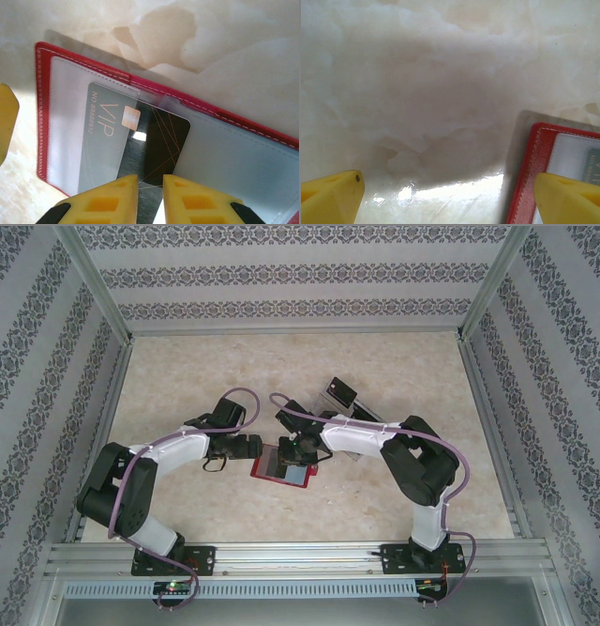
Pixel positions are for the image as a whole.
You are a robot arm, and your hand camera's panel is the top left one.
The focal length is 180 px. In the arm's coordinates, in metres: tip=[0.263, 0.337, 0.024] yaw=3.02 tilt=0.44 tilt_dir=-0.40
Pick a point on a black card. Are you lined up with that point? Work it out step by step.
Black card: pixel (159, 140)
Spot straight below the gripper: (152, 180)
Error right in the picture: about 0.003 m
Error up in the picture: about 0.024 m
Picture right, in the arm's axes = (cos(yaw), sin(yaw)) = (cos(3.02), sin(3.02)) = (-0.993, 0.121)
Picture up, in the arm's axes = (-sin(yaw), cos(yaw)) = (-0.121, -0.993)
Move = error right * picture right + error up * picture up = 0.003 * (-0.993, 0.121) + 0.024 * (-0.121, -0.993) = (-0.006, -0.023) m
New position = tip + move = (0.263, 0.337) + (-0.006, -0.023) = (0.257, 0.314) m
Distance to move = sqrt((-0.006)^2 + (-0.023)^2) = 0.024 m
Lined up (within 0.02 m)? 0.024 >= 0.02, so no
